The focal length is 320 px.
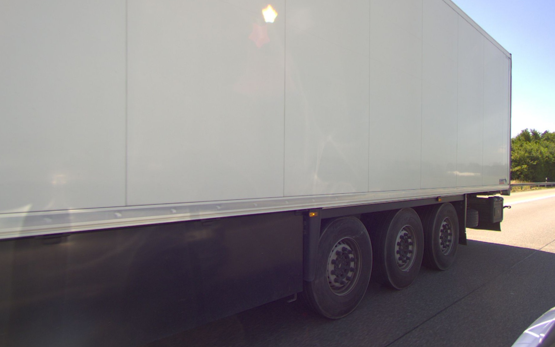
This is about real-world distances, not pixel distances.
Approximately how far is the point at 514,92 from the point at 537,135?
63.2 metres

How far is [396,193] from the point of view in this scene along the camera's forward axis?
3.59 m

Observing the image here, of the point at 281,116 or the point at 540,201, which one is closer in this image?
the point at 281,116

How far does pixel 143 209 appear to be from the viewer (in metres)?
1.82

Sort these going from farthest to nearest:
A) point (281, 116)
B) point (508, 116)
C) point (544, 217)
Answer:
point (544, 217) > point (508, 116) > point (281, 116)

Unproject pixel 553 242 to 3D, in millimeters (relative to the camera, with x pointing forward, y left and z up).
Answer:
(6888, -6083, -1463)

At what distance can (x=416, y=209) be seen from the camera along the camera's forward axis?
525 centimetres

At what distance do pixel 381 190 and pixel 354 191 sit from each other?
0.52 meters

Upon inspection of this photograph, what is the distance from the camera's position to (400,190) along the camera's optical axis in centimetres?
368

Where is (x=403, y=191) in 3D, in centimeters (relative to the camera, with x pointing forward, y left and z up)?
(380, -153, -20)

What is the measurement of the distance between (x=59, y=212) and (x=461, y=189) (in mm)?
5197

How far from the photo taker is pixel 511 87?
676 centimetres

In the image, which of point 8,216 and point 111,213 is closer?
point 8,216

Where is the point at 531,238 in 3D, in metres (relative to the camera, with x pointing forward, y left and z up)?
(7.33, -5.97, -1.46)

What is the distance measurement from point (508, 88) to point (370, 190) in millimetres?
5487

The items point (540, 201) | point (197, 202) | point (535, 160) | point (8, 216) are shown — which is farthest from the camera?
point (535, 160)

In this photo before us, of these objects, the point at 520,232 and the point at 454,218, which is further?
the point at 520,232

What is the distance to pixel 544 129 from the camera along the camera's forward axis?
54.2 m

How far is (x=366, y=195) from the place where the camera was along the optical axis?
10.7 feet

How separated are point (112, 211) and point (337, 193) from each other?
2.01m

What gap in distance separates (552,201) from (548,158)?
39.6 meters

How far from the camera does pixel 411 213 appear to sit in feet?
22.6

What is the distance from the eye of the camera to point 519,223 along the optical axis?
9.51 m
